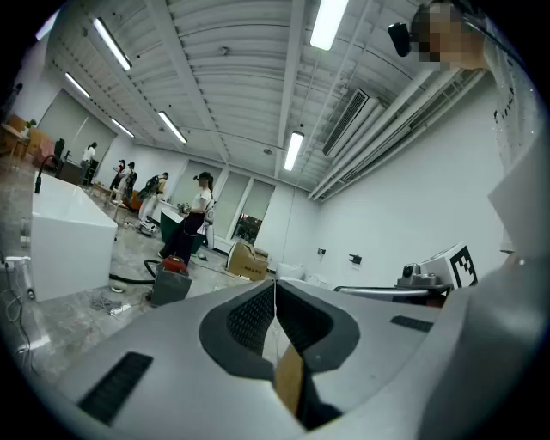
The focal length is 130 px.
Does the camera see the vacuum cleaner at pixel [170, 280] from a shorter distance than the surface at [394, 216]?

yes

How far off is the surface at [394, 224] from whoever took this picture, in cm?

117.5 cm

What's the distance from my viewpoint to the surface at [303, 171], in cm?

335.1 cm

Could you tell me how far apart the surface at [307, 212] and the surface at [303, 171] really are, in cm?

126.9 cm

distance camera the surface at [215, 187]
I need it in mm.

3994 mm

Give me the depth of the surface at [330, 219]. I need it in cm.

298.7 cm

